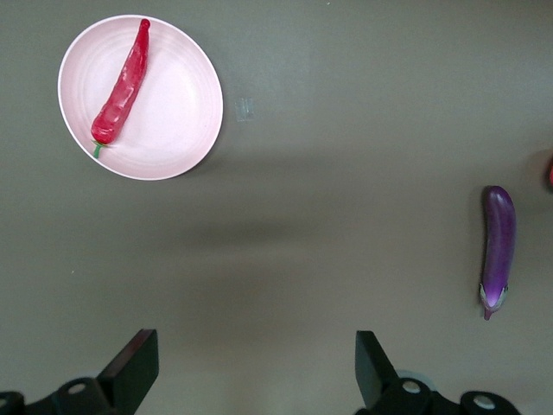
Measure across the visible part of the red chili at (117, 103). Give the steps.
Actual size ~ 15.8 cm
Edge pixels: (94, 153), (148, 39)
Apparent size = sqrt((148 - 94)**2 + (153 - 39)**2) = 126 px
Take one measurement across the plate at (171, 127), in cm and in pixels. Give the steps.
Actual size ~ 19.7 cm
Edge pixels: (59, 97), (221, 97)
Apparent size = 221 - 59 = 162 px
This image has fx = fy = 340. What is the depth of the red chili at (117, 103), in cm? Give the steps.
Depth = focal length * actual size / apparent size = 340 * 15.8 / 126 = 42.6 cm
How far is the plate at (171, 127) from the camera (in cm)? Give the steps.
Depth = focal length * actual size / apparent size = 340 * 19.7 / 162 = 41.3 cm
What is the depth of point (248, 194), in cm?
49.3
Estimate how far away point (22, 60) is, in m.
0.41
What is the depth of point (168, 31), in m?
0.41
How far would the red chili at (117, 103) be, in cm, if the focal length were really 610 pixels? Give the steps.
Depth = focal length * actual size / apparent size = 610 * 15.8 / 126 = 76.5 cm
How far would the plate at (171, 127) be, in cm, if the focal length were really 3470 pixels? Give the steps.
Depth = focal length * actual size / apparent size = 3470 * 19.7 / 162 = 422.0 cm
